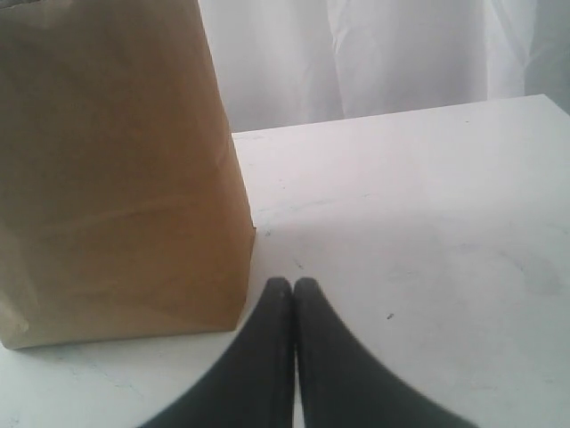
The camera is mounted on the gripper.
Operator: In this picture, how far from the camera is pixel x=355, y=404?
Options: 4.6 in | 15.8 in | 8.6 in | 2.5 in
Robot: 2.5 in
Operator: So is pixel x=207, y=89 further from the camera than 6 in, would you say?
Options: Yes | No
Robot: Yes
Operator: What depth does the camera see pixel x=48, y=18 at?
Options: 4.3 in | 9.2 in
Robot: 9.2 in
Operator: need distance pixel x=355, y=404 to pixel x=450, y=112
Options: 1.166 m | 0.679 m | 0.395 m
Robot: 0.679 m
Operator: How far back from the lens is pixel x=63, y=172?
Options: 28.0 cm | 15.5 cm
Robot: 28.0 cm
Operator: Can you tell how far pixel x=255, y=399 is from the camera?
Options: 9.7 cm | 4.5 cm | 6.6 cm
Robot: 6.6 cm
